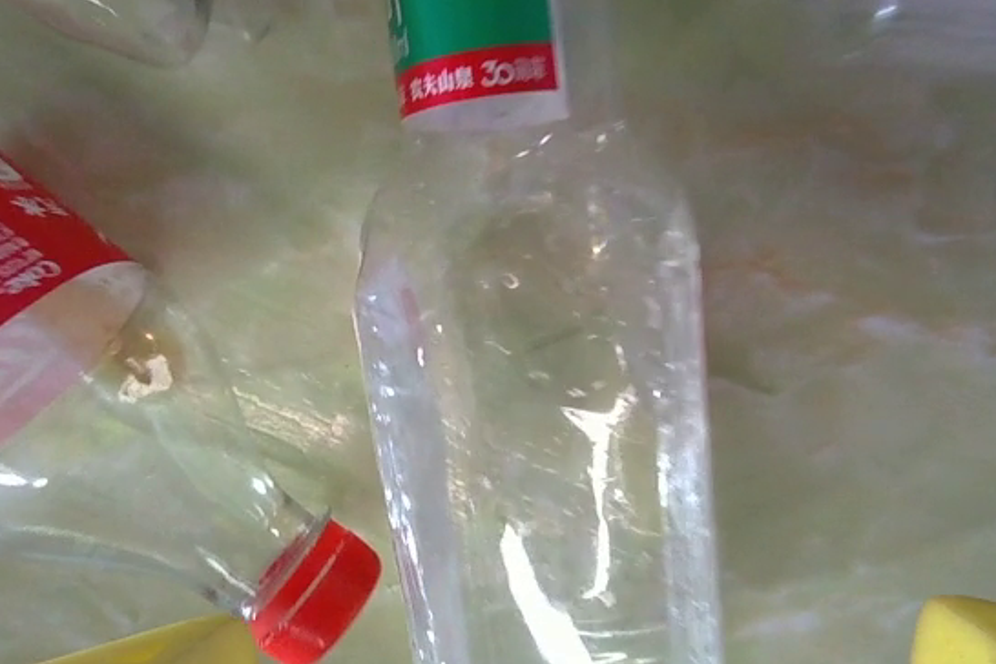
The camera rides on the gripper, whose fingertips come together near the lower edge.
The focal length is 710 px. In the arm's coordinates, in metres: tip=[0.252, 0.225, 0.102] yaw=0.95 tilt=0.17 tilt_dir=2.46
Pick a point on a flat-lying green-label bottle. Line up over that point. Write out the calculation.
Flat-lying green-label bottle: at (539, 453)
Where the gripper would land: (576, 417)
Error right in the image ≈ -0.010 m
Error up in the image ≈ -0.010 m
Image right, in the arm's axes = (cos(yaw), sin(yaw)) = (cos(0.95), sin(0.95)) = (0.582, 0.813)
Image up, in the arm's axes = (-sin(yaw), cos(yaw)) = (-0.813, 0.582)
Move = error right × image right + error up × image up = -0.010 × (0.582, 0.813) + (-0.010) × (-0.813, 0.582) = (0.002, -0.014) m
Goal = tip + move = (0.252, 0.225) + (0.002, -0.014) = (0.254, 0.211) m
Distance to move = √(0.002² + (-0.014)²) = 0.014 m
Lined up to begin with (within 0.02 m)? 0.014 < 0.02, so yes
